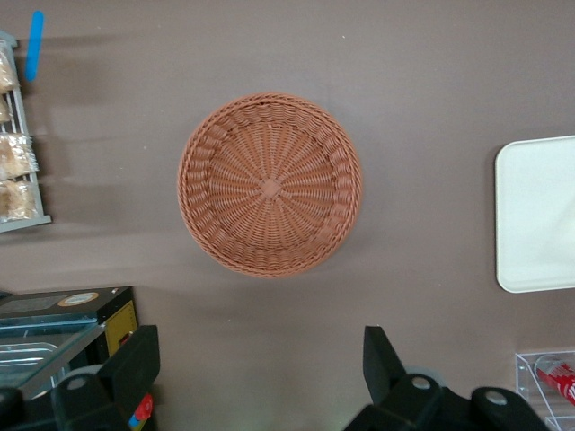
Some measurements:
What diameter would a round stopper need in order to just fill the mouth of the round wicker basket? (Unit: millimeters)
Around 276 mm
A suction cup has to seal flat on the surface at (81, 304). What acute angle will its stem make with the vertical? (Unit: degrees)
Around 89°
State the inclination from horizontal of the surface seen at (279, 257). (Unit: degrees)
Around 54°
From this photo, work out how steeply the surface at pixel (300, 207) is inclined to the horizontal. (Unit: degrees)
Around 2°
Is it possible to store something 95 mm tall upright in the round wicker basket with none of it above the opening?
Nope
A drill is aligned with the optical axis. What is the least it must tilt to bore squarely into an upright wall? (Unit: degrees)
Around 81°
